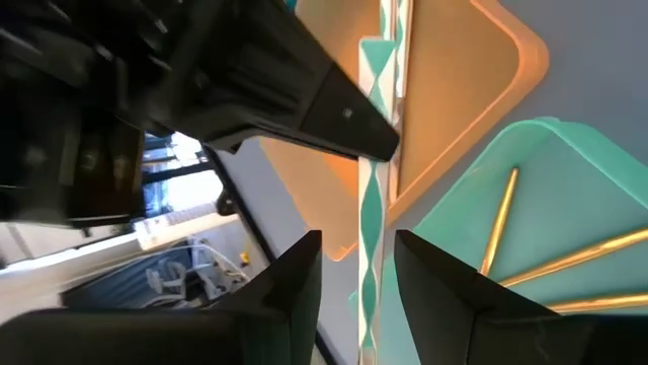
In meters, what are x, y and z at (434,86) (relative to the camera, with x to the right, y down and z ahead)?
(0.087, -0.080, 0.263)

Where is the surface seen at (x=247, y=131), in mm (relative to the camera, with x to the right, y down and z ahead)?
(-31, -21, 127)

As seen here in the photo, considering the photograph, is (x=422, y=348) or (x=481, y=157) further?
(x=481, y=157)

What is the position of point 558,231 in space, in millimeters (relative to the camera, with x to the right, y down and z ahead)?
(155, 31, 218)

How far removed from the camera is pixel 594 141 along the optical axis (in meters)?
0.18

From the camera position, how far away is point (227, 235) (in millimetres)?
3455

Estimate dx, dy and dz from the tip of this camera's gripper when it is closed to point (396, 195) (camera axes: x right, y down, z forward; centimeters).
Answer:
(5.7, -1.0, 21.0)

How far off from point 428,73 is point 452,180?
9.0 cm

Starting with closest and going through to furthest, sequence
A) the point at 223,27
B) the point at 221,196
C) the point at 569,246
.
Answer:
the point at 223,27, the point at 569,246, the point at 221,196

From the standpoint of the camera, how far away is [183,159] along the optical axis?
10.162 ft

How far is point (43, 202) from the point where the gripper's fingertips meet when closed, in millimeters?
112

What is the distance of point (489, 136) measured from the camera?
237 mm

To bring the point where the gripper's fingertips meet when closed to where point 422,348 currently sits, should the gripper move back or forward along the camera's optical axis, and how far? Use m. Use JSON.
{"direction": "back", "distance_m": 0.027}

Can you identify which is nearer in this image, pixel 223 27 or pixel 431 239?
pixel 223 27

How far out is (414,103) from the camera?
0.925 ft

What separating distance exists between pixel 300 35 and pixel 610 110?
0.613 feet

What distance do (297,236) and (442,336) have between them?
453 millimetres

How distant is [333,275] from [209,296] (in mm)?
4064

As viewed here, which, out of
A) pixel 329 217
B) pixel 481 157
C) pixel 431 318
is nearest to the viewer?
pixel 431 318

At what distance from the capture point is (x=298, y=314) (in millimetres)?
64

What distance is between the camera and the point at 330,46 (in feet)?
1.12

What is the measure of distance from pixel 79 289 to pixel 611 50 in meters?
4.90

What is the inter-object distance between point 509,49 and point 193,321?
9.70 inches

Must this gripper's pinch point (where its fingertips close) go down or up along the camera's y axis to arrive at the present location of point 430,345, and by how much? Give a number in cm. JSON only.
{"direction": "down", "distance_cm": 1.9}

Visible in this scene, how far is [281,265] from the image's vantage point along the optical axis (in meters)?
0.08

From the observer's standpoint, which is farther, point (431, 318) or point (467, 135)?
point (467, 135)

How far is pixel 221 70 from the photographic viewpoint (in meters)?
0.10
